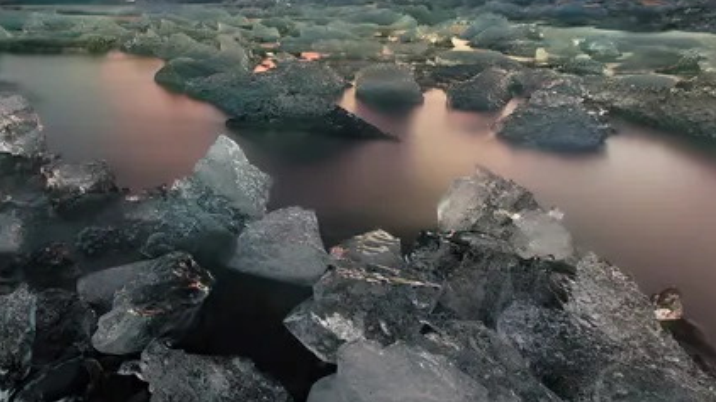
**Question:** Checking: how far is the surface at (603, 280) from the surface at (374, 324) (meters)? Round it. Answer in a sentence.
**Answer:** The distance separating the surface at (603, 280) and the surface at (374, 324) is roughly 0.7 metres.

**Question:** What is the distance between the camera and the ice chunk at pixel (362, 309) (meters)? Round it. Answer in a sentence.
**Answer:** The distance between the lens and the ice chunk at pixel (362, 309) is 1.8 metres.

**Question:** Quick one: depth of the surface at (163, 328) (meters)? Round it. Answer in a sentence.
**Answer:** The range from the camera to the surface at (163, 328) is 1.8 metres.

